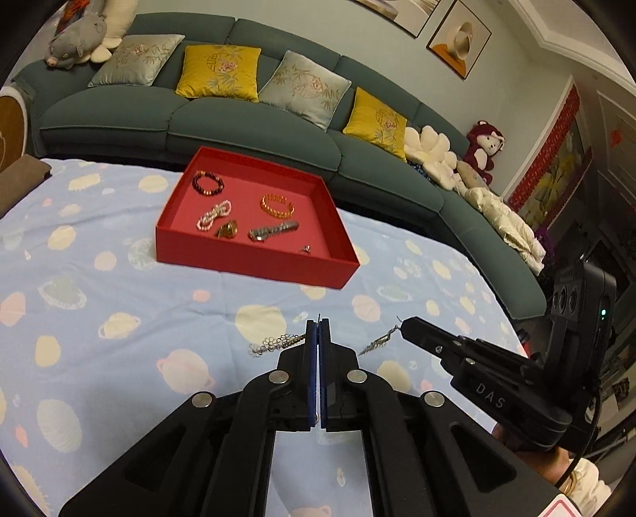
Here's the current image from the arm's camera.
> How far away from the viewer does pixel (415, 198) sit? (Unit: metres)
Roughly 1.158 m.
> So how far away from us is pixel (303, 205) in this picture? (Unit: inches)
Roughly 17.8 in.
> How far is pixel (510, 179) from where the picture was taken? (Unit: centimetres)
Roughly 165.7 cm.
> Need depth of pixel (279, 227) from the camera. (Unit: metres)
Roughly 0.363 m.
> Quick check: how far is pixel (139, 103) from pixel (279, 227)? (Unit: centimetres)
Roughly 86.5 cm.
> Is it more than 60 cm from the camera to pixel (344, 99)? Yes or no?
Yes.
